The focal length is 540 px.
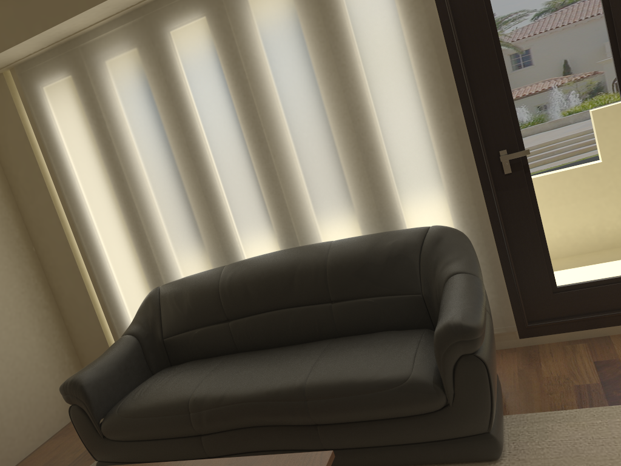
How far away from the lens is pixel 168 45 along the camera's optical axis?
3.35 metres

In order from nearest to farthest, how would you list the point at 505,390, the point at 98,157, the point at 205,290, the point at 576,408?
the point at 576,408 → the point at 505,390 → the point at 205,290 → the point at 98,157

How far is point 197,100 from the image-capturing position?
133 inches

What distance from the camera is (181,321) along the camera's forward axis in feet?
11.0

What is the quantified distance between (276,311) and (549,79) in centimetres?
193

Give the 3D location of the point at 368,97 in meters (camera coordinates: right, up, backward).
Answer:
(0.33, 0.76, -3.04)

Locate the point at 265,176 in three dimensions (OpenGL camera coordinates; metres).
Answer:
(-0.28, 0.35, -3.37)

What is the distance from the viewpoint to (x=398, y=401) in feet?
7.53

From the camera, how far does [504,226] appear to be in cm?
303

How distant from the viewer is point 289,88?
3.18 metres

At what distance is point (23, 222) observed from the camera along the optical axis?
413cm

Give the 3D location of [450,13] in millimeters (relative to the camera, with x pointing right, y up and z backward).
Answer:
(734, 1149, -2812)

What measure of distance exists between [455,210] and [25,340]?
317cm

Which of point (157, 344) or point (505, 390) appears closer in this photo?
point (505, 390)

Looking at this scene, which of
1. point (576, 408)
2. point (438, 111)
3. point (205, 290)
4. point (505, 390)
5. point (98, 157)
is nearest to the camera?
point (576, 408)

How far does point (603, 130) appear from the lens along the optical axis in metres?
2.78

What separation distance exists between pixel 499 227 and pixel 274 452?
170 centimetres

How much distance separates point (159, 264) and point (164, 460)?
1398 mm

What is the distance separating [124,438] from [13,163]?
232cm

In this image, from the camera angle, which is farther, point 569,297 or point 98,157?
point 98,157

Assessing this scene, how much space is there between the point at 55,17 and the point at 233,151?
4.32 feet

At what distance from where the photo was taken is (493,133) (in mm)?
2921

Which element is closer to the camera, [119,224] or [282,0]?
[282,0]
